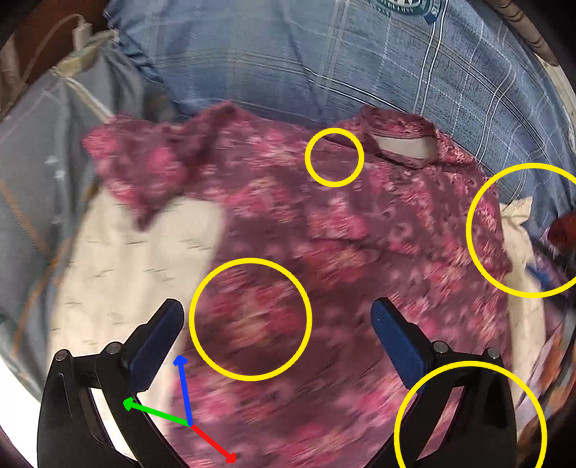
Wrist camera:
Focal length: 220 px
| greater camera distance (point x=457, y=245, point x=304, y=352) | point x=457, y=245 |
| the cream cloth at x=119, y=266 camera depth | 16.5 cm |
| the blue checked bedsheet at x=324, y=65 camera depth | 24.5 cm |
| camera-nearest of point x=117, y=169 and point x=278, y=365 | point x=278, y=365 |
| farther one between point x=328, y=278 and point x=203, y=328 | point x=328, y=278 |
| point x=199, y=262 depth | 17.6 cm |
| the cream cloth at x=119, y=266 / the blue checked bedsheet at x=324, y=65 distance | 35.6 cm |
